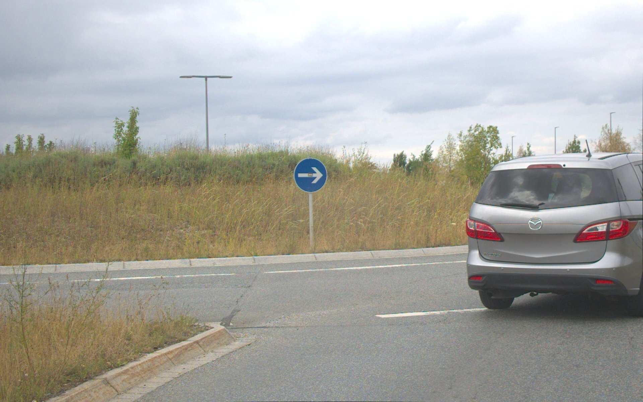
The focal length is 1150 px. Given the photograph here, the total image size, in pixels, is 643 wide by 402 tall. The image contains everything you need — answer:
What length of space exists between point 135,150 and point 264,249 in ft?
34.2

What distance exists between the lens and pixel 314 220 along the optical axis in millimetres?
21532

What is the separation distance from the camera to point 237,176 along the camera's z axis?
25.4 meters

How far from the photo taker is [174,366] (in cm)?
871

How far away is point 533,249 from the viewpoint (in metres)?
10.8

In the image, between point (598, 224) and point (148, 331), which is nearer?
point (148, 331)

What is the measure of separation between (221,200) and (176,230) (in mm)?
1753

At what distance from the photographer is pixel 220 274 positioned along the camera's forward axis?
16219 millimetres

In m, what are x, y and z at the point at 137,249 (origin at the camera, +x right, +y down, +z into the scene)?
(-3.10, 0.89, 19.57)

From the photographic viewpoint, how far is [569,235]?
34.5 ft

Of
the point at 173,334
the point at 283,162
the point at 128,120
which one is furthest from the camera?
the point at 128,120

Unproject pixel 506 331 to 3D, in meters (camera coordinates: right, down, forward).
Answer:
(1.72, 1.23, 10.57)

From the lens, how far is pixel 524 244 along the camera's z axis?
10.8 m

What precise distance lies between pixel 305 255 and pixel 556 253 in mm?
8072

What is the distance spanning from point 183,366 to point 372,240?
11.0 metres

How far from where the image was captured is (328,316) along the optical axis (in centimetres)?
1169

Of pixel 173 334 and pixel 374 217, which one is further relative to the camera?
pixel 374 217

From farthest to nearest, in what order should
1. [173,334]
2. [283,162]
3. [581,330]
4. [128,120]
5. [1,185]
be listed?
[128,120] → [283,162] → [1,185] → [581,330] → [173,334]

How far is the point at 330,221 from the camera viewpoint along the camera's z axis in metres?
22.0

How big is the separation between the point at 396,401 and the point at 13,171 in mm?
19517

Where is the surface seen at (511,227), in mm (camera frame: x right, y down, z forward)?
(1805, 286, 10769)

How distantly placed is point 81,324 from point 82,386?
4.12ft
